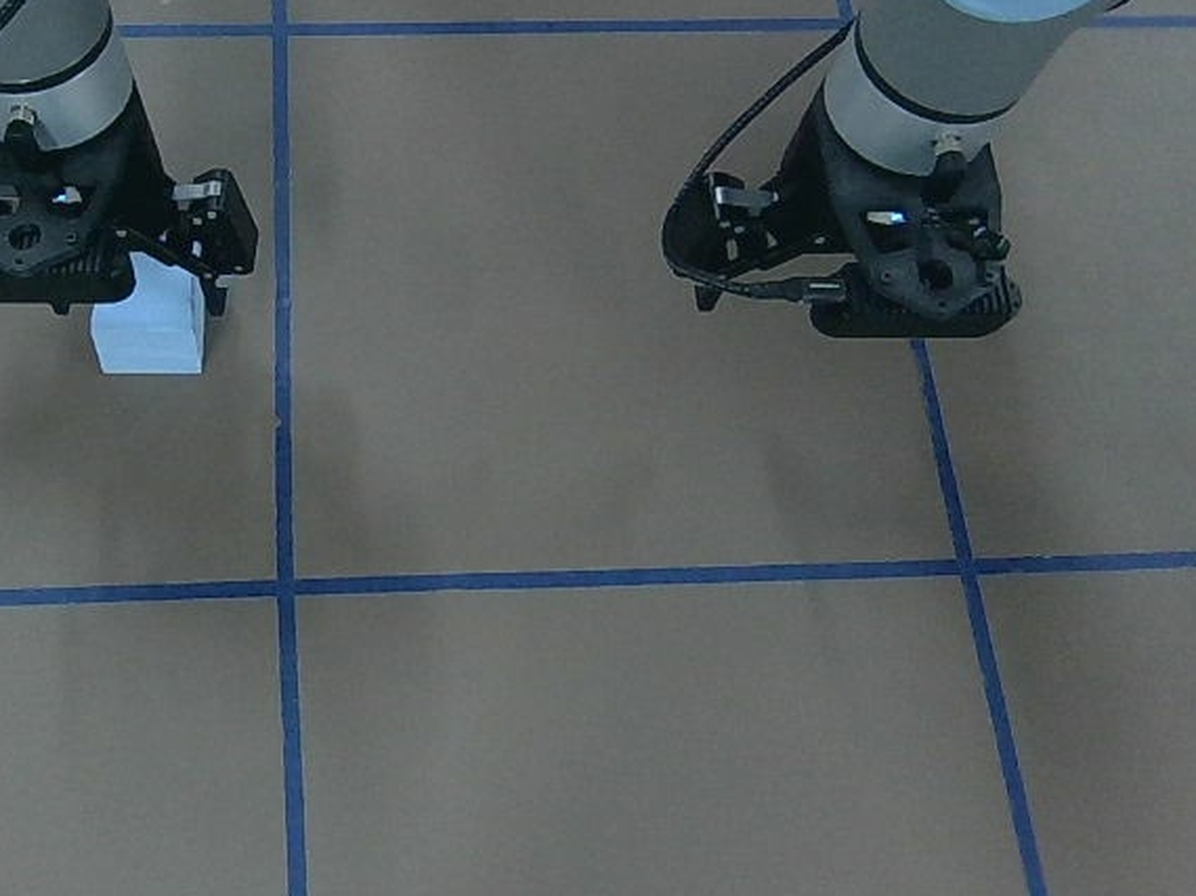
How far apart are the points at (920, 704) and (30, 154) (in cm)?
56.7
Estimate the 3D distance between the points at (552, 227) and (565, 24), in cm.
16.7
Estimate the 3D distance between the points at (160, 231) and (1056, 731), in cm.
57.2
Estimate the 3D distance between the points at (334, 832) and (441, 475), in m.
0.218
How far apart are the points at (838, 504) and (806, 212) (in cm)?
25.8
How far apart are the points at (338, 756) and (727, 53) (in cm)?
55.5
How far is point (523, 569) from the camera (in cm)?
84.3
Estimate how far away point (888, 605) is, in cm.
84.8
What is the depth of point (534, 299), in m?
0.923
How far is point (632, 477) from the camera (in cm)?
87.4
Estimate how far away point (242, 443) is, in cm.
87.1
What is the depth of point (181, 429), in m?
0.872
